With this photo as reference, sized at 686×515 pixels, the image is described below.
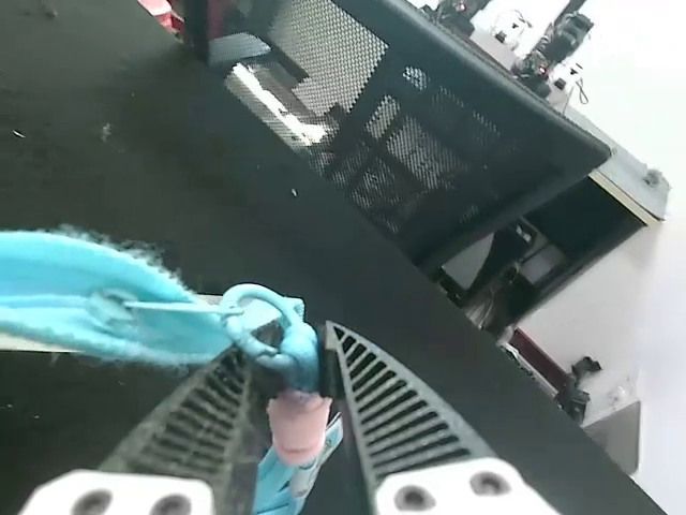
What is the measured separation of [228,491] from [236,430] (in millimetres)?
13

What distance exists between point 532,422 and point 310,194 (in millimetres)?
284

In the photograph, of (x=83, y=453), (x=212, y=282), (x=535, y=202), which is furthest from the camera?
(x=535, y=202)

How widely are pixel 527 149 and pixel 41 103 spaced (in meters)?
0.42

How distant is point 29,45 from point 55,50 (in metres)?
0.02

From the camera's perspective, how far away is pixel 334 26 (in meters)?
0.51

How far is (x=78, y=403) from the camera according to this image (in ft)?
0.85

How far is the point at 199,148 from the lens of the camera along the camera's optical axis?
1.465ft

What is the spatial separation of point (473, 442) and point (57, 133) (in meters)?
0.40

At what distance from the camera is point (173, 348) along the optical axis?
5.67 inches

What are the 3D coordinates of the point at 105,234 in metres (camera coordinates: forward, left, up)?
(0.338, 0.160, 0.012)

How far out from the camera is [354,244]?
0.46 m

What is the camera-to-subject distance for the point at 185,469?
8.3cm

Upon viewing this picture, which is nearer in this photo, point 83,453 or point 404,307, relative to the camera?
point 83,453

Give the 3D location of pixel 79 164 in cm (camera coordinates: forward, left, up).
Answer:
(36.8, 19.4, 6.6)

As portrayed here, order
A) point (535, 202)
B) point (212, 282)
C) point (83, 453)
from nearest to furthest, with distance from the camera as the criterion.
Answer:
point (83, 453) < point (212, 282) < point (535, 202)

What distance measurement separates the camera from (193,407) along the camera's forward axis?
0.10 m

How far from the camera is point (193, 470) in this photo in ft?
0.27

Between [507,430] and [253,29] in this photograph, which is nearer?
[507,430]

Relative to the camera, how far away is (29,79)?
404 mm

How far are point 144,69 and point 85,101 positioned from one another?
9.3 centimetres

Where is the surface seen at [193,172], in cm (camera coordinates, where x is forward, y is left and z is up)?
(42.1, 12.4, 6.9)
